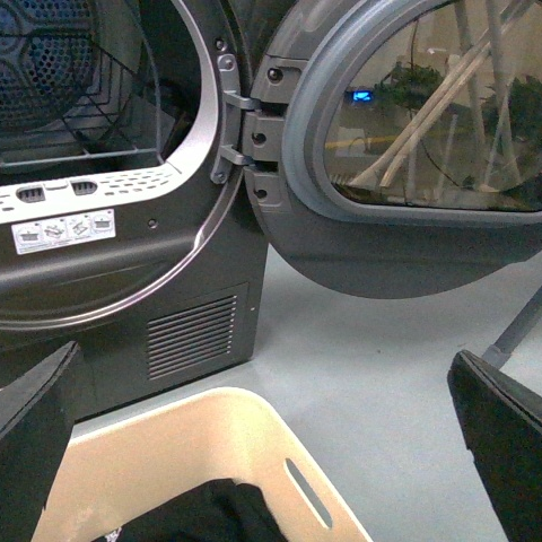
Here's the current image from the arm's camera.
**What's the horizontal offset of the black garment @ (195, 522) from the tool tip in this view, in m? Digits only. Positive means right.**
-0.03

**Depth to the black garment @ (195, 522), please. Use m. Digits only.**
0.44

